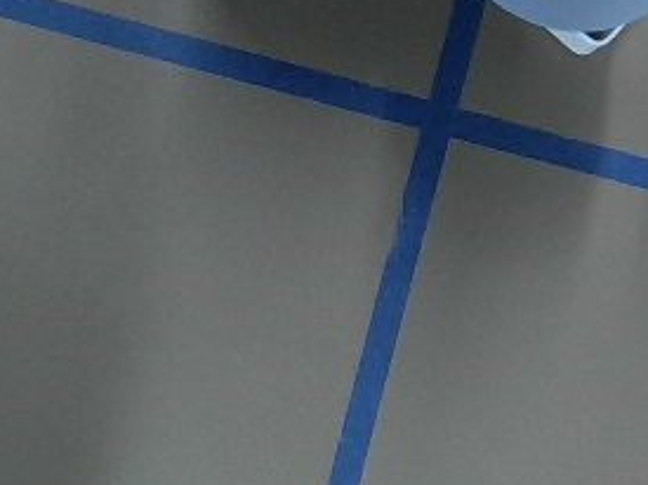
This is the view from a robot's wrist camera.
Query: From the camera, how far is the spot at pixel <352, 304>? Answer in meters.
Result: ~0.358 m.
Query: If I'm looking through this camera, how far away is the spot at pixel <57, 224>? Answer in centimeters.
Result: ~34.6 cm.
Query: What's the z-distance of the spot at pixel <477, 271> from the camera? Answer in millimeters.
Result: ~364 mm.
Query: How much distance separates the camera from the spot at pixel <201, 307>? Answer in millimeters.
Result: ~352 mm.
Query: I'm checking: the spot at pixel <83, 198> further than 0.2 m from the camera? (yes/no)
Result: Yes.
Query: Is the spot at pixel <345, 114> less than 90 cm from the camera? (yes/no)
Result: Yes.
